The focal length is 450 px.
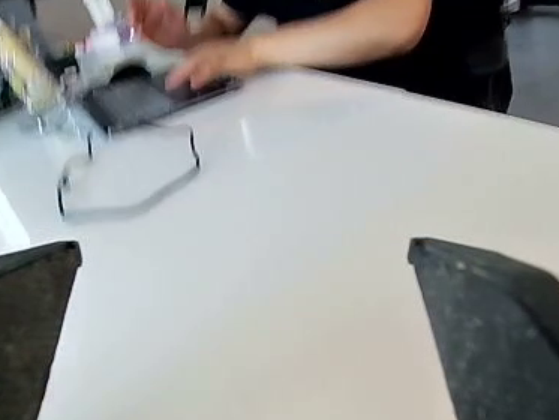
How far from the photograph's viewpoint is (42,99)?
0.903 m

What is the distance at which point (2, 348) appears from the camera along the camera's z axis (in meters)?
0.069

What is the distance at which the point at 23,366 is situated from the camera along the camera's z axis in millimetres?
75

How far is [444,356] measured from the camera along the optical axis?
0.283ft

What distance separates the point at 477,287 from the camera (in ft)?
0.244

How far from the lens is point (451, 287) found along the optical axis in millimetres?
83

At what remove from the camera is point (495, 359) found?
7.0cm

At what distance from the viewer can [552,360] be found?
5.9 cm
